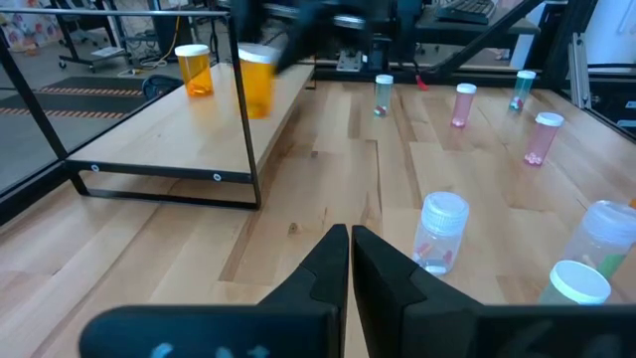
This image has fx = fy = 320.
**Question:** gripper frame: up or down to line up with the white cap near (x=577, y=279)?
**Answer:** down

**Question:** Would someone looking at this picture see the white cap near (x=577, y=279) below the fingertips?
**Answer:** yes

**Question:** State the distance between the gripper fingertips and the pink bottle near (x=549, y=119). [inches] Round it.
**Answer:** roughly 14 inches

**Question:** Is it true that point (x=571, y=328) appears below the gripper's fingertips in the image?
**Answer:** yes

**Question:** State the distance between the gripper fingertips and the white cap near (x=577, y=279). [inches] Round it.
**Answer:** roughly 6 inches

